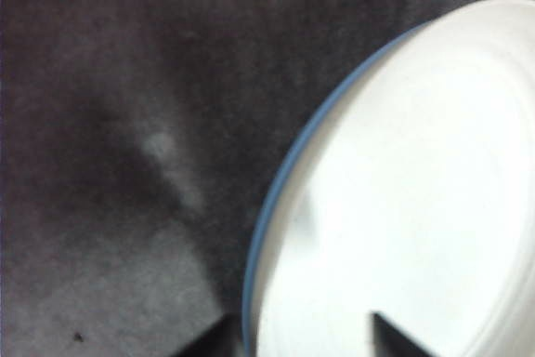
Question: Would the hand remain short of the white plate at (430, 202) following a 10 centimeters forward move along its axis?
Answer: No.

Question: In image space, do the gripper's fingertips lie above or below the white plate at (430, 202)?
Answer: Below.

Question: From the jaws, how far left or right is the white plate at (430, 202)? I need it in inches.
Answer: Right: 2.2 inches.

